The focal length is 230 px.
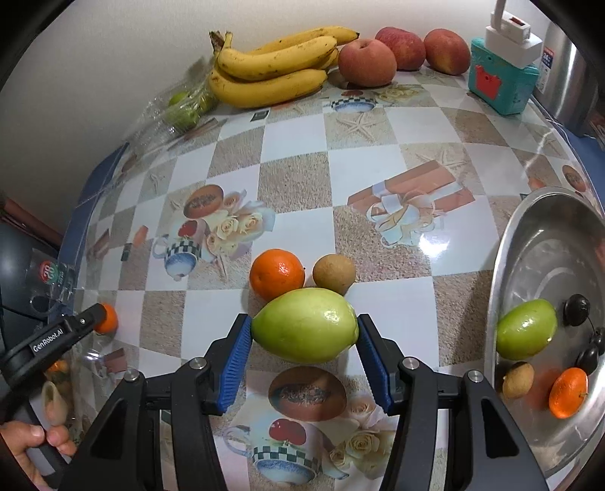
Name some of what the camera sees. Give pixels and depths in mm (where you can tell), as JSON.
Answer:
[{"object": "clear plastic pack", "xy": [182, 109]}, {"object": "small brown fruit", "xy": [334, 273], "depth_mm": 138}, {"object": "metal bowl", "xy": [529, 234]}, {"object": "bananas", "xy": [276, 64], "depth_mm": 205}, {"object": "big green fruit", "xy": [304, 325], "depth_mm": 100}, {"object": "teal box", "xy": [503, 80]}]

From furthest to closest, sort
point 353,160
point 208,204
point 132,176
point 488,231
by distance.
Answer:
point 132,176 > point 208,204 > point 353,160 > point 488,231

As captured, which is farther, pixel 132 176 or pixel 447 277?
pixel 132 176

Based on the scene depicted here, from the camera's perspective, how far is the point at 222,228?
0.660 ft

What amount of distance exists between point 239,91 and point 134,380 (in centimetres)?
32.2

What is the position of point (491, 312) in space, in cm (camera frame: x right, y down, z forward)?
(10.5, 2.9, 9.4)

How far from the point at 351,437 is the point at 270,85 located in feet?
1.182

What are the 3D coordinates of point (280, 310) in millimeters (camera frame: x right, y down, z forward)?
(-10, 24, 106)

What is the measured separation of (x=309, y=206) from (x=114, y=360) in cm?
28.4

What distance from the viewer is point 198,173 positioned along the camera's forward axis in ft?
0.789

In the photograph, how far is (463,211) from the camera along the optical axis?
146 millimetres

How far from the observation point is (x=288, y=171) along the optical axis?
20.2 centimetres

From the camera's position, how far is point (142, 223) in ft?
0.811

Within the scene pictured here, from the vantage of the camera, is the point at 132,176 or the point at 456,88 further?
the point at 132,176

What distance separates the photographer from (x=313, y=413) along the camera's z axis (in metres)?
0.131

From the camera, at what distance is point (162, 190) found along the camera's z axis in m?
0.254

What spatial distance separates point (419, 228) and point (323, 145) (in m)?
0.118

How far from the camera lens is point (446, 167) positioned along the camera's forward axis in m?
0.160
